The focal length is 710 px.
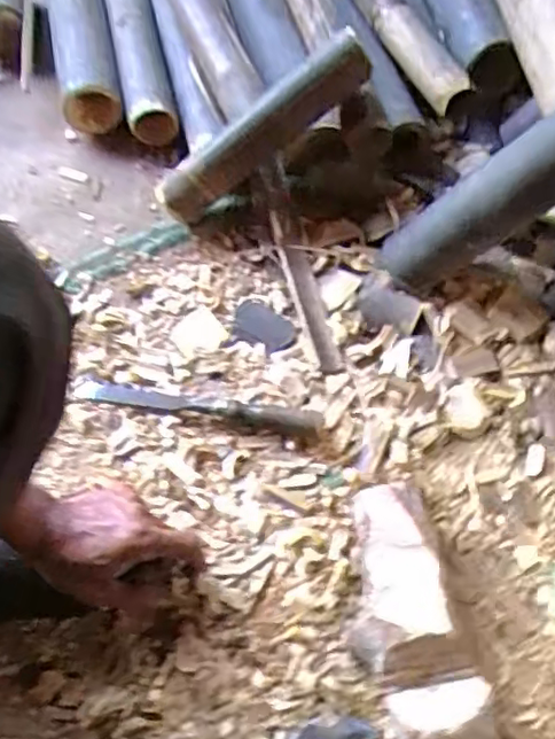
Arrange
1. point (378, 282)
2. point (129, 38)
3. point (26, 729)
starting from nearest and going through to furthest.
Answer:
point (26, 729), point (378, 282), point (129, 38)

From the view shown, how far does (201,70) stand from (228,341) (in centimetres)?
31.6

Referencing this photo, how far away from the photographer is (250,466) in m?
0.68

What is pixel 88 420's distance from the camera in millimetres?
701

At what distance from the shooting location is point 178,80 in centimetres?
83.6

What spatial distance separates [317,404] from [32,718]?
0.37 metres

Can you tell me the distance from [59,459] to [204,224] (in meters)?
0.31

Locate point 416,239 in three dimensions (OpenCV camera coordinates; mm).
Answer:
(148, -137, 751)

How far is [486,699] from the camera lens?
547 millimetres

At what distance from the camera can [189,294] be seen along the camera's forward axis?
77.3 centimetres

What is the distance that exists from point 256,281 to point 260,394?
0.14 metres

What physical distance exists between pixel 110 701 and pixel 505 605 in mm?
353

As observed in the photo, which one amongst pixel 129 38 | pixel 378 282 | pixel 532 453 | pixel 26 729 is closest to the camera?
pixel 26 729

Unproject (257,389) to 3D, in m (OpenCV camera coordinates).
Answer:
(-0.020, 0.021, 0.716)

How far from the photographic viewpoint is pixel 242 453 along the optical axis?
2.250ft

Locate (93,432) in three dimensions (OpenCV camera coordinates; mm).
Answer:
(-179, 62, 698)

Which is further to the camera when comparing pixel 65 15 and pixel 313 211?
pixel 65 15

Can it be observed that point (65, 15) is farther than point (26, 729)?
Yes

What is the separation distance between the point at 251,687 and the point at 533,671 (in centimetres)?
24.5

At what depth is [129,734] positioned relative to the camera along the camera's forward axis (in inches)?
22.42

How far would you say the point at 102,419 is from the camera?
0.70 metres

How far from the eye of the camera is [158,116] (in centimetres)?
83.9
